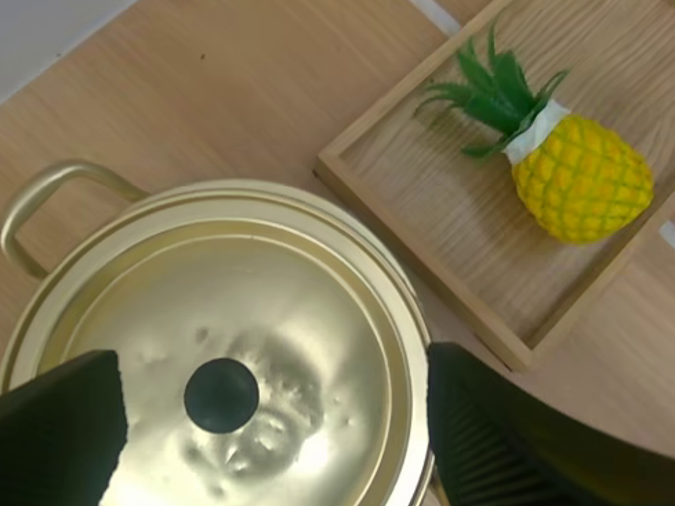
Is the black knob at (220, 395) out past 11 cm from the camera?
yes

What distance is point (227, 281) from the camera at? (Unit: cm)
Point (227, 281) sits about 22.0 cm away.

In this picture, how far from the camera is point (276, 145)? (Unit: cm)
Roughly 30.6 cm.

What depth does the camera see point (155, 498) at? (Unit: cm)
Somewhere near 20.0 cm.

